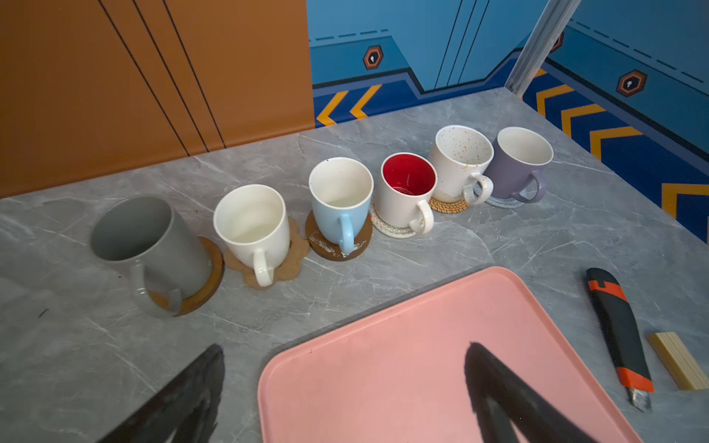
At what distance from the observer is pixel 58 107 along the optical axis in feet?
1.258

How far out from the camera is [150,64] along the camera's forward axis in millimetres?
389

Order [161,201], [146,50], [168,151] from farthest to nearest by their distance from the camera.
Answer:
[168,151] > [146,50] > [161,201]

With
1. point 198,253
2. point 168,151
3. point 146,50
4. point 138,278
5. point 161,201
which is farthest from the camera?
point 168,151

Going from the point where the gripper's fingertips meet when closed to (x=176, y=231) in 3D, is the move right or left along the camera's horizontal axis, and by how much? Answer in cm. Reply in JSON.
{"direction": "left", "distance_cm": 18.0}

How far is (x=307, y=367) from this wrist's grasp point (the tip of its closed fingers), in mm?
245

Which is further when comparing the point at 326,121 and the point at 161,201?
the point at 326,121

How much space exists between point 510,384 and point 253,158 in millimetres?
508

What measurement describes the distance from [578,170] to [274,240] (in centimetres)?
61.7

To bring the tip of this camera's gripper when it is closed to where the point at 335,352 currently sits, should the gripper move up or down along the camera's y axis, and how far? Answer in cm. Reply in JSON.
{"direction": "down", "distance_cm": 10.8}

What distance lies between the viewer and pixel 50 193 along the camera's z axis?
432mm

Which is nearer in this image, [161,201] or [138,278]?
[138,278]

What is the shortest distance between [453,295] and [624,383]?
0.698 ft

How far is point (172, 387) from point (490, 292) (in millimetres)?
394

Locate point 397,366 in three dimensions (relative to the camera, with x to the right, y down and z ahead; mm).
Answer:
(65, 172, 307)

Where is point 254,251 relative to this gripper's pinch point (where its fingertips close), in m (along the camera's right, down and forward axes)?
(-0.102, -0.015, 0.187)

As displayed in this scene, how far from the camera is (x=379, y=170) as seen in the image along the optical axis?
0.492 m

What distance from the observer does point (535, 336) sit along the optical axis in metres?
0.331

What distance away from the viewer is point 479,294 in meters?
0.359

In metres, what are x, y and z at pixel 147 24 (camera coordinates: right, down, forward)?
(-0.283, -0.258, 0.356)

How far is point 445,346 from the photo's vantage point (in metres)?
0.321

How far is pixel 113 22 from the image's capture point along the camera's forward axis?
1.119ft

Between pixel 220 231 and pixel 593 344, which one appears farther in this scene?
pixel 593 344

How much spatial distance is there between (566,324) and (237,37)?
2.095ft

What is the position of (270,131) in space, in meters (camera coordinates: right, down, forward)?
(-0.166, -0.176, 0.550)

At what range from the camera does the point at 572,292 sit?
37.0cm

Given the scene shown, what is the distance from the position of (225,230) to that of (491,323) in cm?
36.5
